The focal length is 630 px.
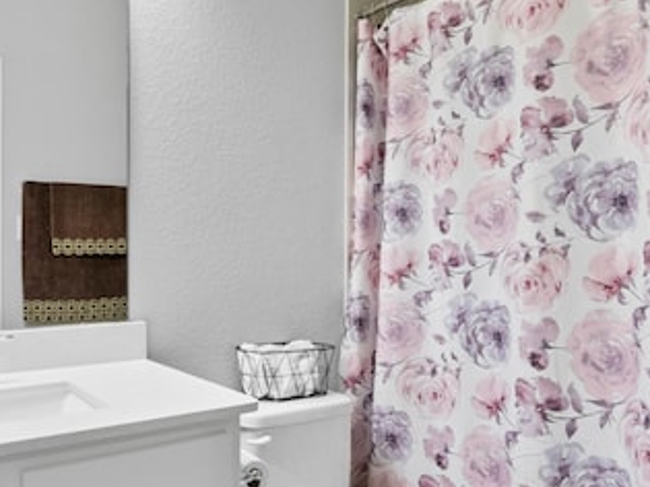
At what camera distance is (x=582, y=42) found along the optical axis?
158cm

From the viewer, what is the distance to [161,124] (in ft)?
5.37

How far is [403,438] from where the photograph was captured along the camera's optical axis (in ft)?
6.20

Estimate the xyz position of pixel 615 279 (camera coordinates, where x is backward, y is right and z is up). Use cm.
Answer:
(-151, 61, -8)

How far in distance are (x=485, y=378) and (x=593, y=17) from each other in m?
0.89

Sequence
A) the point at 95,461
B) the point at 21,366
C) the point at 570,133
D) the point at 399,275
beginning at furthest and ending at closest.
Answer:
the point at 399,275, the point at 570,133, the point at 21,366, the point at 95,461

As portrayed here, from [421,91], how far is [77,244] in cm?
106

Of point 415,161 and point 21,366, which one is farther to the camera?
point 415,161

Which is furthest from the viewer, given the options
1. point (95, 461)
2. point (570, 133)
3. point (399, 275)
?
point (399, 275)

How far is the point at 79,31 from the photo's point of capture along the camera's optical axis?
4.90ft

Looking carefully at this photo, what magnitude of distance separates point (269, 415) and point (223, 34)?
3.42ft

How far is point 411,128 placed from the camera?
1921mm

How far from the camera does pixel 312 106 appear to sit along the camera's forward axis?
78.0 inches

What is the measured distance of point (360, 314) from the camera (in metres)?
2.00

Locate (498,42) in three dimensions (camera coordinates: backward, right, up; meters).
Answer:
(-1.75, 0.42, 0.51)

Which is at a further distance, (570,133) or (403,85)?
(403,85)

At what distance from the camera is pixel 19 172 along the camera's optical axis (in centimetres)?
140

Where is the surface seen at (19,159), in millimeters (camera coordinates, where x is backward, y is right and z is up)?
(-1401, -720, 199)

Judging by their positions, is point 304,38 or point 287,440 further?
point 304,38

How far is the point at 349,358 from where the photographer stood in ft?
6.54

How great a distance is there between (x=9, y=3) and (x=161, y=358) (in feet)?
3.10

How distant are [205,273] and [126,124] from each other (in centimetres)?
45

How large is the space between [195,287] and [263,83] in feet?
2.07
